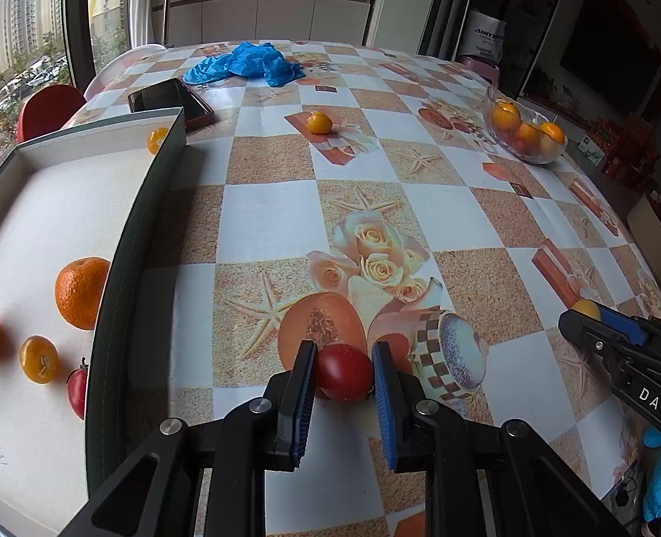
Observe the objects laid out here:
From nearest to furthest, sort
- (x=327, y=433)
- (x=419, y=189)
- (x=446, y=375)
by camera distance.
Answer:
(x=327, y=433), (x=446, y=375), (x=419, y=189)

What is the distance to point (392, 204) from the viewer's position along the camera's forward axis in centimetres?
19.5

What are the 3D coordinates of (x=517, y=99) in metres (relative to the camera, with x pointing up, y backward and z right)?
(1.379, -1.739, 1.478)

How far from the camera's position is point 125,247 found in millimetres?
116

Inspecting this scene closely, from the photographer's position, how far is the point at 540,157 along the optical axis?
26.5cm

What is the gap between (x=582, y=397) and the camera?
0.122 meters

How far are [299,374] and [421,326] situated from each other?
77 mm

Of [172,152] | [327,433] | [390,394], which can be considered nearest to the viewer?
[390,394]

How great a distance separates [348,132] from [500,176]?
0.155 m

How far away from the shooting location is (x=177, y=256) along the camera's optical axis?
5.88 inches

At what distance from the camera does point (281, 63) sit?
0.988ft

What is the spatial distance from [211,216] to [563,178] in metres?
0.414

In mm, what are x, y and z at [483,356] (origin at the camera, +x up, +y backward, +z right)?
(-46, -136, 81)

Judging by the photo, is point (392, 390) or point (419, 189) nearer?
point (392, 390)

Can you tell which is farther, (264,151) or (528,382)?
(264,151)

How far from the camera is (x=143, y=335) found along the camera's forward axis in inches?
4.74

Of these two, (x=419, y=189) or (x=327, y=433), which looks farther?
(x=419, y=189)

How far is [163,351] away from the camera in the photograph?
118 mm

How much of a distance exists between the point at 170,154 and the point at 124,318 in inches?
4.73

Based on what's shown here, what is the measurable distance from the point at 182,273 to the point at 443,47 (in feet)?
5.674

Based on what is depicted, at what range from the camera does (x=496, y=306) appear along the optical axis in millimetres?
156

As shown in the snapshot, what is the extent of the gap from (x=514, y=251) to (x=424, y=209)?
0.246ft

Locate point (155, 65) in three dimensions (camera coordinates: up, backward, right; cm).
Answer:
(34.9, -35.4, -30.7)
